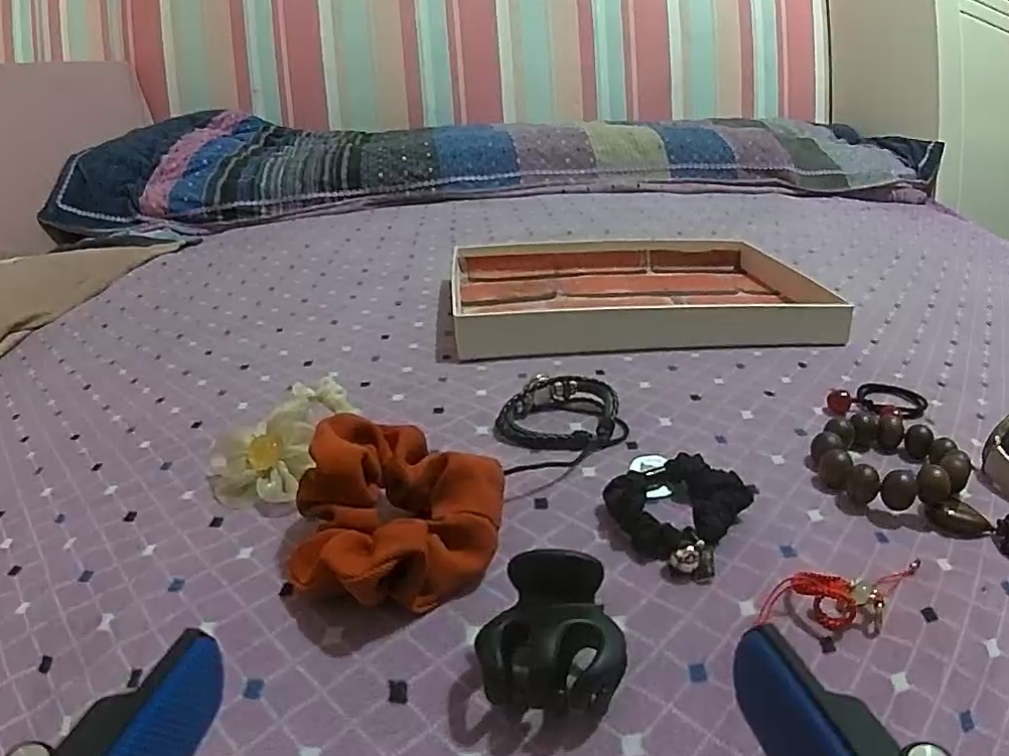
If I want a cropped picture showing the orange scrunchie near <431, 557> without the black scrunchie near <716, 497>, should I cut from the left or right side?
Right
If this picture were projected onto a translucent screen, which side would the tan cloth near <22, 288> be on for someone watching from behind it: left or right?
Right
